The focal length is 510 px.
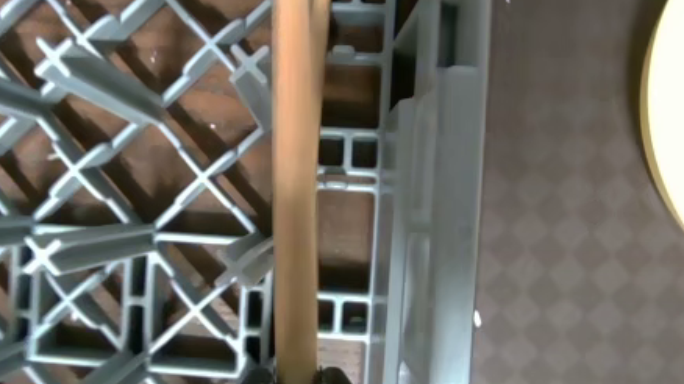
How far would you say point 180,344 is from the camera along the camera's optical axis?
0.679ft

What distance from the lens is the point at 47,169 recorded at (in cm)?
20.9

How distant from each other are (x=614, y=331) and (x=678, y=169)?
0.231 feet

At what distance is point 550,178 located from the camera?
0.22 m

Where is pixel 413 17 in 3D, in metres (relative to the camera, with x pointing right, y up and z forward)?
(0.023, 0.058, 0.174)

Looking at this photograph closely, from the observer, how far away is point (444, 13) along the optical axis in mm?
143

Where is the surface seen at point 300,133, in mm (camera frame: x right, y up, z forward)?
(-7, 10, 87)

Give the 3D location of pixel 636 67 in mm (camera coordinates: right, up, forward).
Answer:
(122, 52, 228)

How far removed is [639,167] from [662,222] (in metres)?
0.03

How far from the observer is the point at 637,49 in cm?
22.8

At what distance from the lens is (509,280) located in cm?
22.1

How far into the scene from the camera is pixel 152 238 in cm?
20.2

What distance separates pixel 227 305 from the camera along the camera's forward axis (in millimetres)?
206

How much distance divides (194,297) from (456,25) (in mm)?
139

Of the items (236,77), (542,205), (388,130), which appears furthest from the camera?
(542,205)

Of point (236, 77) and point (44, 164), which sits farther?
point (44, 164)

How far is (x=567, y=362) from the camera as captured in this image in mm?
221

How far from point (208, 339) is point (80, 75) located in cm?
12.0

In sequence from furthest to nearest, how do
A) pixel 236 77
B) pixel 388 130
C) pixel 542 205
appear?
pixel 542 205 > pixel 388 130 > pixel 236 77

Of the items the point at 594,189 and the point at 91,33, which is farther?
the point at 594,189

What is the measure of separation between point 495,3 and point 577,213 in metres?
0.10

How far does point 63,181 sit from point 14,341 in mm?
72

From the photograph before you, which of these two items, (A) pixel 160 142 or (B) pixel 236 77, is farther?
(A) pixel 160 142
